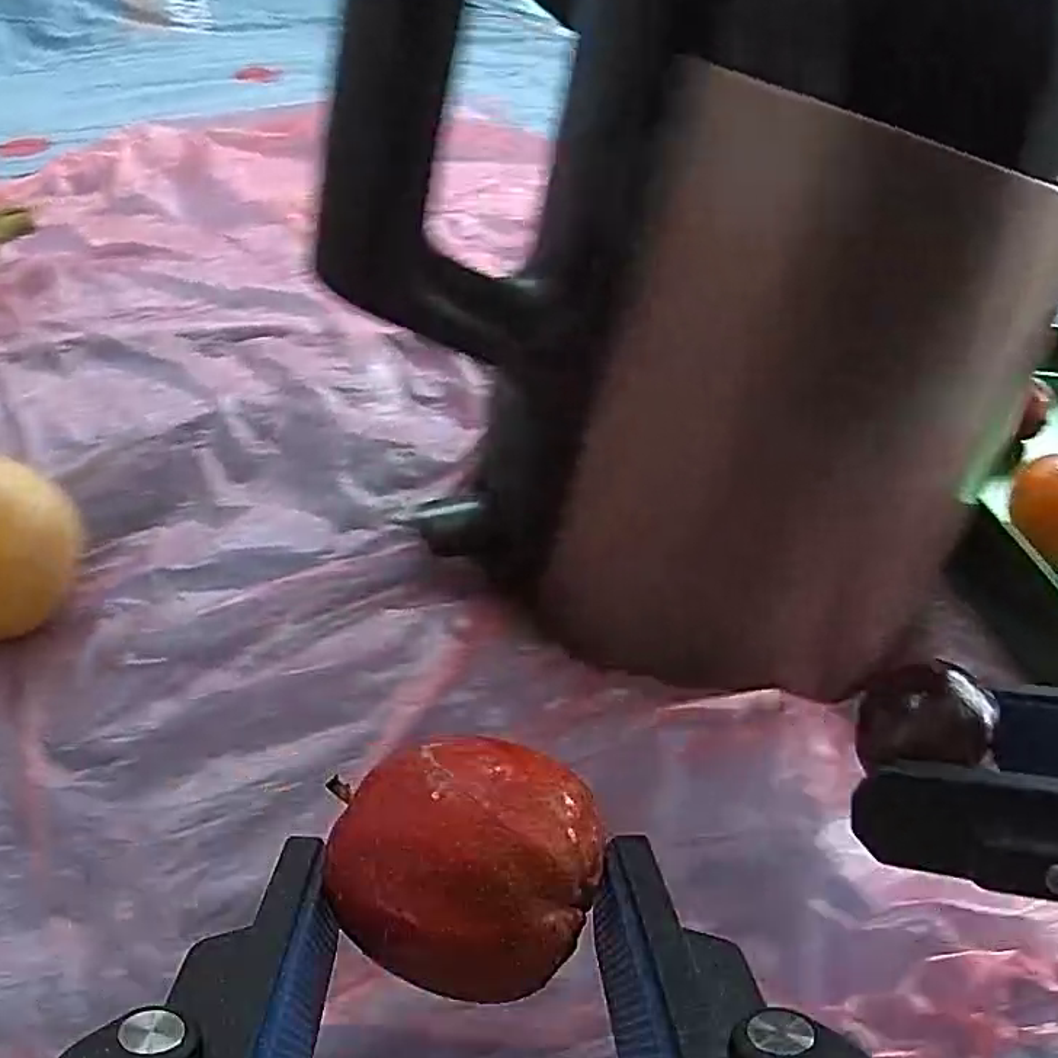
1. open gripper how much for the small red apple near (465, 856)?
Something like 0.032 m.
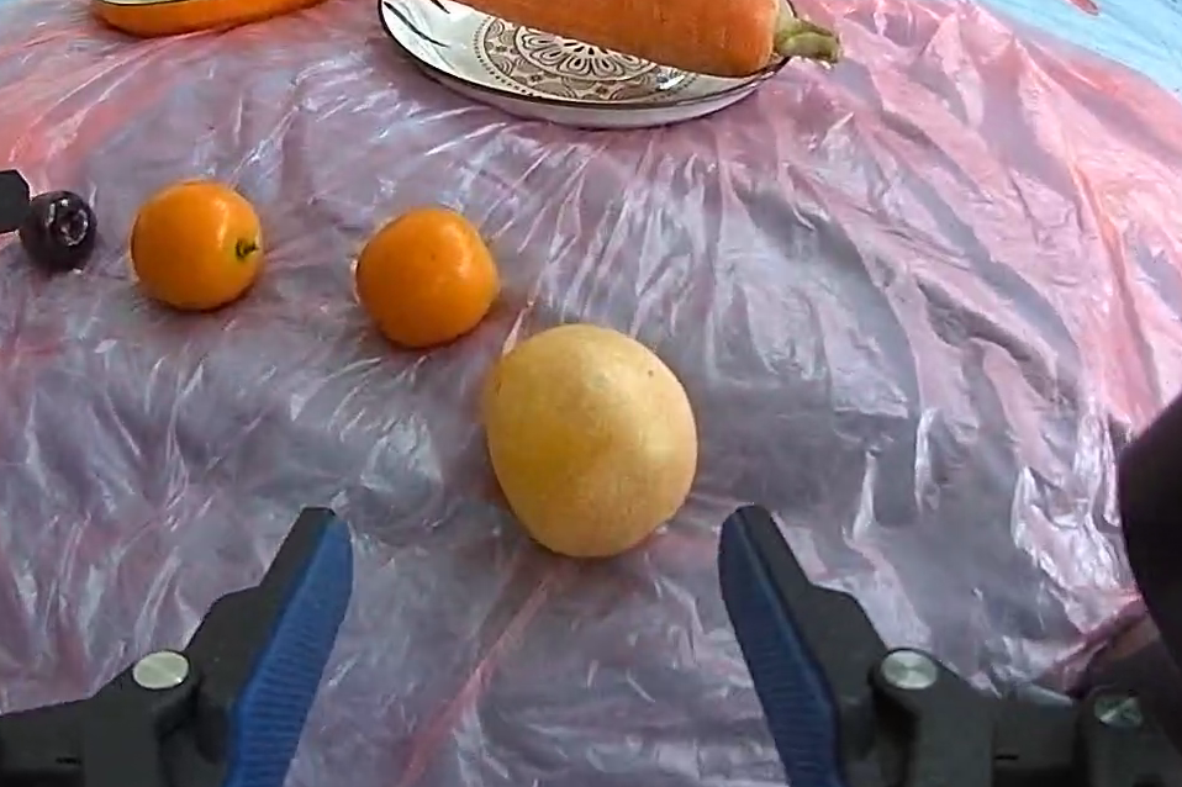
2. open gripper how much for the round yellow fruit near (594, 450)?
Something like 0.044 m.
